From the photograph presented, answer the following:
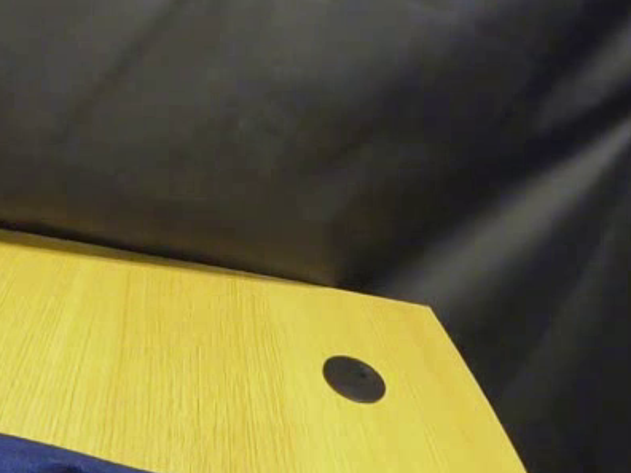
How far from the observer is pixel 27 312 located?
0.316 metres

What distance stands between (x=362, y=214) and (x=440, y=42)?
20.5cm

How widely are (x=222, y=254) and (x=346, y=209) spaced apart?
0.130 m

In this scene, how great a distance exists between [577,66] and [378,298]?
375 mm

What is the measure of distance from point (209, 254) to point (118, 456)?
0.880ft

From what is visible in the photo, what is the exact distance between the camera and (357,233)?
20.45 inches

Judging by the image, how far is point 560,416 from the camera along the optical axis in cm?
71.1

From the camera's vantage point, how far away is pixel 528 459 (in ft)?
2.426

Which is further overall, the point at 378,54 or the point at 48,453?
the point at 378,54

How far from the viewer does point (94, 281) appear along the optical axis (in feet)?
1.267

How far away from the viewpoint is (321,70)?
1.305ft

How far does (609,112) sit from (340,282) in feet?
1.397

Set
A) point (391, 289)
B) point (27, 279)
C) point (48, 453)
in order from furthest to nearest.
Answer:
point (391, 289), point (27, 279), point (48, 453)

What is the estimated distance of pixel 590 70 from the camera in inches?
19.09

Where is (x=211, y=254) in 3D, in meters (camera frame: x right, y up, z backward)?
(-0.099, -0.019, -0.479)

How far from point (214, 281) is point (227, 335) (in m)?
0.087

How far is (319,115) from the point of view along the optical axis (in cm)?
42.3

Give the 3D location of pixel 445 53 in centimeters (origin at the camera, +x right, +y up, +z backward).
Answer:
(12.1, 18.3, -41.5)

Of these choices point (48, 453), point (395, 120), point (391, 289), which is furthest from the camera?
point (391, 289)

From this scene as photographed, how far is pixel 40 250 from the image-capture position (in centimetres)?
39.8

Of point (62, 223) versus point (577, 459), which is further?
point (577, 459)

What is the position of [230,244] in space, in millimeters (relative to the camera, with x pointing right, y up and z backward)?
(-80, -8, -477)

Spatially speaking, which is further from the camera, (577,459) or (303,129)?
(577,459)
